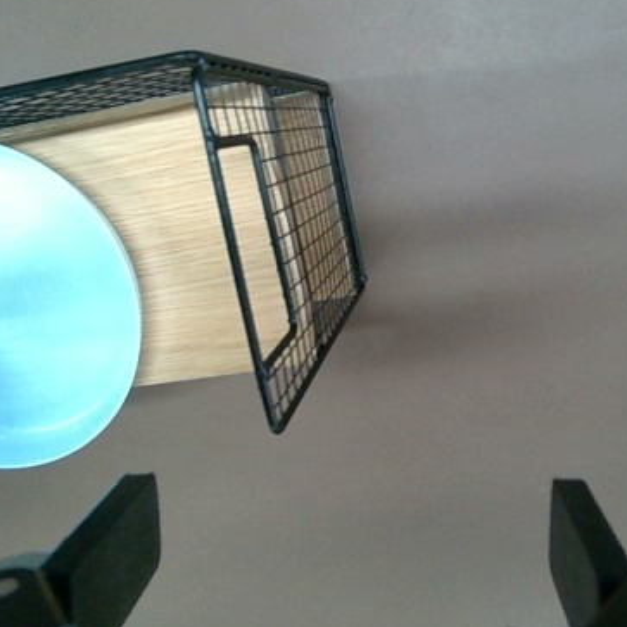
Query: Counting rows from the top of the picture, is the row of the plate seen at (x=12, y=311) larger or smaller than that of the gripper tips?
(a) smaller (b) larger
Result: a
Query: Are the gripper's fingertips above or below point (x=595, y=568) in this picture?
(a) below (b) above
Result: b
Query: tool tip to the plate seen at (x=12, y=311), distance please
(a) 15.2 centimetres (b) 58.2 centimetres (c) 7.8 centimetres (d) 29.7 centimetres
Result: d
